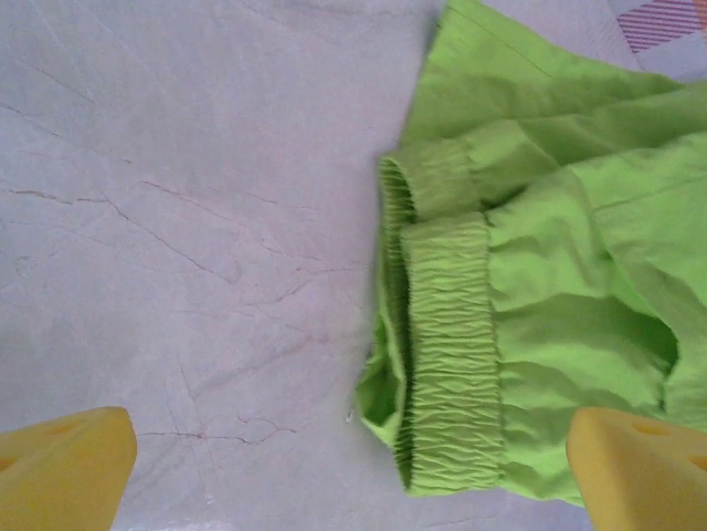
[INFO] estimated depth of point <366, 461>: 25.0 cm
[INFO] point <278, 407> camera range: 21.1 cm
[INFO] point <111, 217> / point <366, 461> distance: 18.7 cm
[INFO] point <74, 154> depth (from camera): 15.4 cm
